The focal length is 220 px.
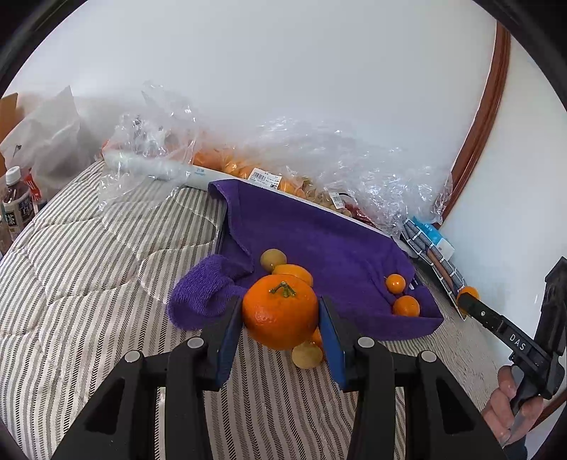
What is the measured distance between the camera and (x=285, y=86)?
370 mm

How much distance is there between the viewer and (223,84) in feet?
1.130

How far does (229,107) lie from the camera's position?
37.9 cm

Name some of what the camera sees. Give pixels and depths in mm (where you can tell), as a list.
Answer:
- stemmed mandarin [279, 310]: 103 mm
- small orange fruit [293, 271]
- yellow-green fruit [273, 259]: 226 mm
- yellowish fruit [307, 356]: 157 mm
- purple towel [319, 241]: 333 mm
- bottle [15, 201]

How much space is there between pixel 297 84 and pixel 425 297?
48.0 centimetres

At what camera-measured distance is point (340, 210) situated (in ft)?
1.401

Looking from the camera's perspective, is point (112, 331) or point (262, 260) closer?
point (112, 331)

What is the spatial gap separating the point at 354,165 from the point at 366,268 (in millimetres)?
259

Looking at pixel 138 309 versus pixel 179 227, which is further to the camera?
pixel 179 227

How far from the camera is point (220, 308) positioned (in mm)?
158

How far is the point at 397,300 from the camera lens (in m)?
0.265

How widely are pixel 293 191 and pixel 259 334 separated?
12.96 inches

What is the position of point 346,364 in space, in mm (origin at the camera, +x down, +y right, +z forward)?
(44, 25, 69)

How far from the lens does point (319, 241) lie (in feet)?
1.094

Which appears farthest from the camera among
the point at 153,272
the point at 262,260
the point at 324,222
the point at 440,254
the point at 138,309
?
the point at 440,254

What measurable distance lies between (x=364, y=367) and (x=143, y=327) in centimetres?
15.4

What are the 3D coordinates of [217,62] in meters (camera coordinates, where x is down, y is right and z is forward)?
(-0.366, -0.126, 0.311)

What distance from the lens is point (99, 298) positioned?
13.0cm
